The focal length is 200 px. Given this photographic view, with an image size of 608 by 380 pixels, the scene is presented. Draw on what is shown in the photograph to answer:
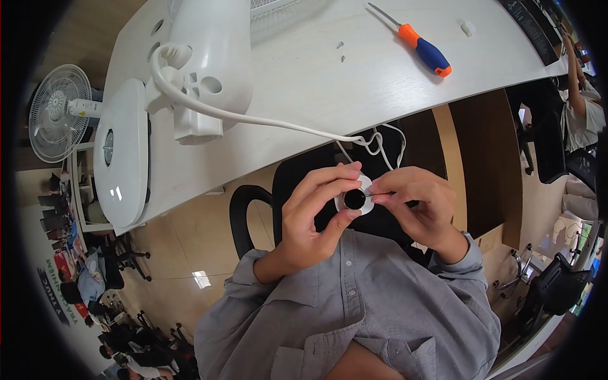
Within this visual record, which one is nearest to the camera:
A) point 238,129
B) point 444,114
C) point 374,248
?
point 238,129

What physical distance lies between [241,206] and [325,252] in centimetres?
36.6

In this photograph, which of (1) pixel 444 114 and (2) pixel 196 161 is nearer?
(2) pixel 196 161

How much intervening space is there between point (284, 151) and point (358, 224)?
0.315 meters

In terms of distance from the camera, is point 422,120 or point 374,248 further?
point 422,120

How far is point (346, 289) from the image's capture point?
0.916 feet

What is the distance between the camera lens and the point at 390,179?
189 mm

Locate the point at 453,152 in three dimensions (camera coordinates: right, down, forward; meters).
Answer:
(0.395, -0.068, 0.446)

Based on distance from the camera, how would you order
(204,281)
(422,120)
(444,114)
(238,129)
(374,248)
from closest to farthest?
(238,129) → (374,248) → (444,114) → (422,120) → (204,281)

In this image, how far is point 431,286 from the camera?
0.211 metres

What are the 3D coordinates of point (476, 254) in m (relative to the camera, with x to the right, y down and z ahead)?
(0.319, 0.152, 0.257)

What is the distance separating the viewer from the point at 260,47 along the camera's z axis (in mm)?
272

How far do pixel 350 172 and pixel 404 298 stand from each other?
22.2cm

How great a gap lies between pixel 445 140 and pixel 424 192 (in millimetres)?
405

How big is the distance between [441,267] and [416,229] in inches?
8.21

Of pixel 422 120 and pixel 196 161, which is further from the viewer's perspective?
pixel 422 120

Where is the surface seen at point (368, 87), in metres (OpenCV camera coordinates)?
(0.080, -0.130, 0.256)

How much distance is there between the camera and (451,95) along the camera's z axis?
236 millimetres

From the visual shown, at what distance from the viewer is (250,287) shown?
28.8 centimetres

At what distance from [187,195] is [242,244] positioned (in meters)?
0.247

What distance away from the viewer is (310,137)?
27.4cm

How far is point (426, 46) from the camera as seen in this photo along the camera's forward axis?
0.693 ft

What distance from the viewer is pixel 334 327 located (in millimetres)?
197
